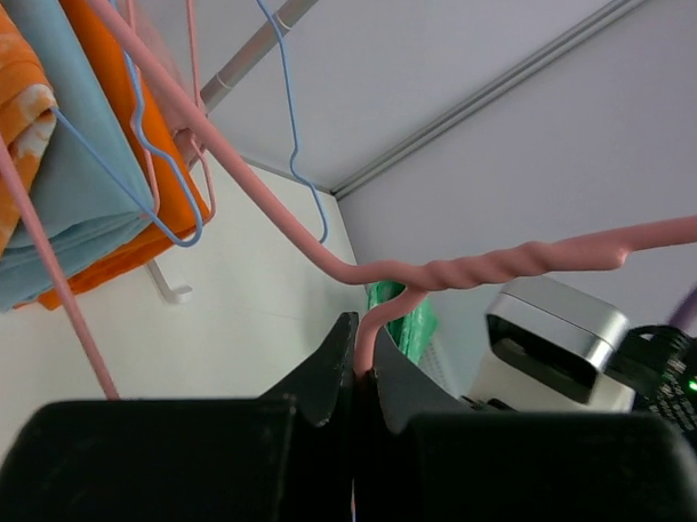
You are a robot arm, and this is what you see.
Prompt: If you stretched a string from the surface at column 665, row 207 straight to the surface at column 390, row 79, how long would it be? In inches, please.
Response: 21.9 inches

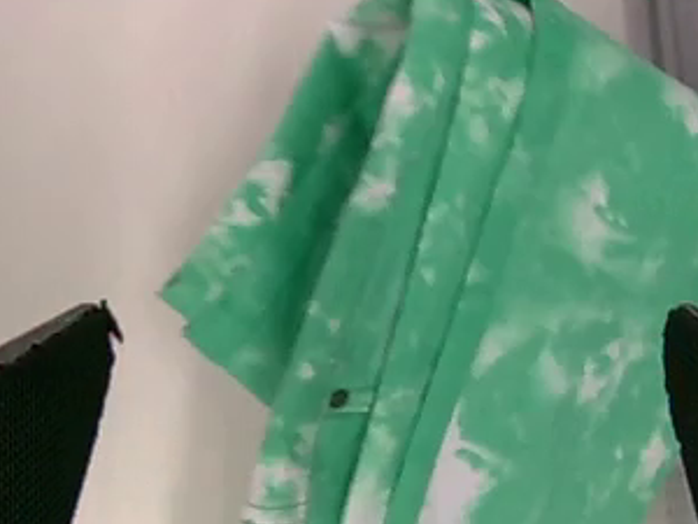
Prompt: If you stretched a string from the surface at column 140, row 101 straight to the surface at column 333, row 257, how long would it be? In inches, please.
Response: 9.0 inches

